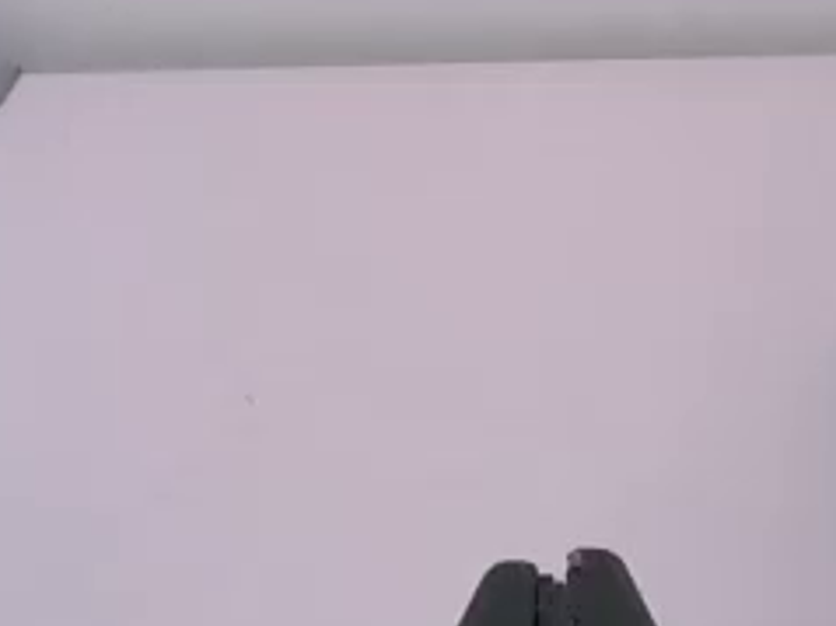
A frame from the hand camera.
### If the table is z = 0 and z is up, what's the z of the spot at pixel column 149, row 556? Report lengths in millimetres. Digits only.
0

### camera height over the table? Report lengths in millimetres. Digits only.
275

